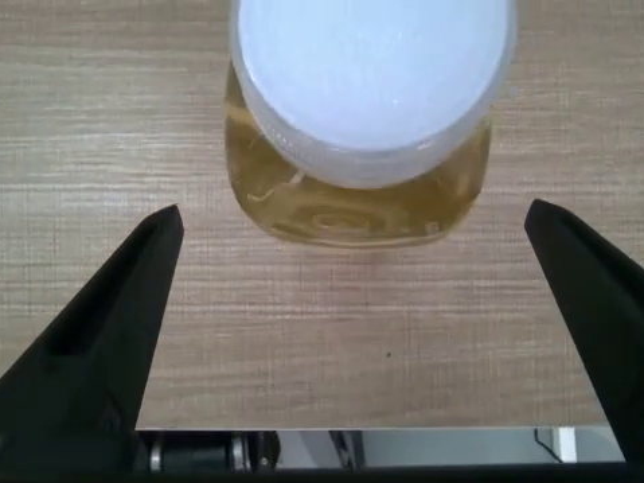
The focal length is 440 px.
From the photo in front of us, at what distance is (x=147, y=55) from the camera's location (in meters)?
0.253

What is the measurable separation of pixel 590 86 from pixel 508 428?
7.68 inches

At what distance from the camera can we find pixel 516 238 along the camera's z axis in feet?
0.797

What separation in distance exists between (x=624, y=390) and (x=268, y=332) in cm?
18.3

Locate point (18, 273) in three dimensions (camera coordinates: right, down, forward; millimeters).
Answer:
(-174, 18, 246)

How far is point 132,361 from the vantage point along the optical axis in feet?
0.284

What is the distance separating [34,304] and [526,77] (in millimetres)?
307

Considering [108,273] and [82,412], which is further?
[108,273]

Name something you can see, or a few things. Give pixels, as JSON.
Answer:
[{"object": "white cap", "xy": [371, 81]}]

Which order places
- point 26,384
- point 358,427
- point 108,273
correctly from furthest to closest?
1. point 358,427
2. point 108,273
3. point 26,384

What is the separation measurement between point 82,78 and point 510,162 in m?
0.250

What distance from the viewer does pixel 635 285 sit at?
0.084 m

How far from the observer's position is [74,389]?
0.217 ft

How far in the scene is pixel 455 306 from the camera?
242 mm

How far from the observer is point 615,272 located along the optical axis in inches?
3.45

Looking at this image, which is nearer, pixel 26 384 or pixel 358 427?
pixel 26 384

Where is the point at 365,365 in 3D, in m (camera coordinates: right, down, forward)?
(0.023, 0.068, 0.241)

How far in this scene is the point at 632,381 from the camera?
0.260ft
